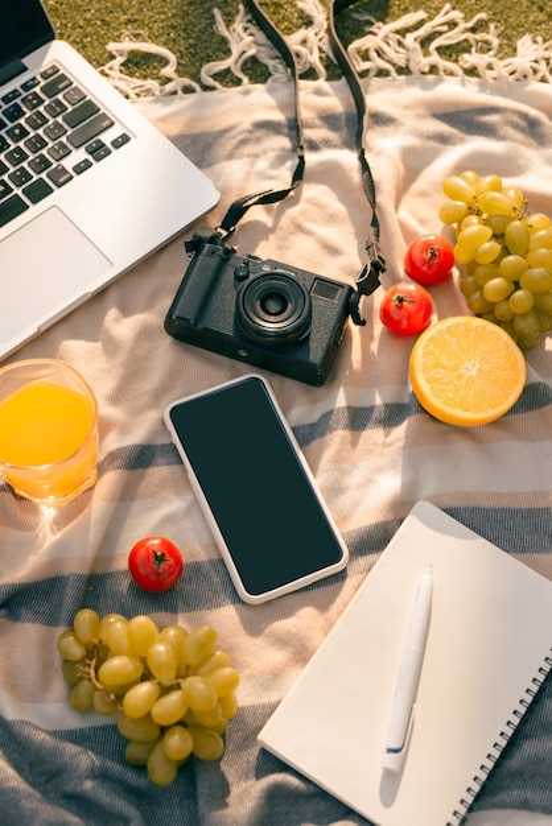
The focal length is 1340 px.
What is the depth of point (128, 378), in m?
0.922
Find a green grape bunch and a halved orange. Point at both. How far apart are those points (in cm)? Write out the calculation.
Green grape bunch: at (152, 686), depth ≈ 80.9 cm
Halved orange: at (466, 371), depth ≈ 89.0 cm
Offset in the image plane ≈ 27.9 cm
Depth offset = 89.0 - 80.9 = 8.1 cm
Distance = √(offset in the image plane² + depth offset²) = √(27.9² + 8.1²) = 29.1 cm
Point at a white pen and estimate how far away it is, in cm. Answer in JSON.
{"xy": [408, 674], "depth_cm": 84.6}
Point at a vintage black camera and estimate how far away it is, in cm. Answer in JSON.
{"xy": [259, 310], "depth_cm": 89.4}
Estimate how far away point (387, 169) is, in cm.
97.0
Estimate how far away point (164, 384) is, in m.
0.918
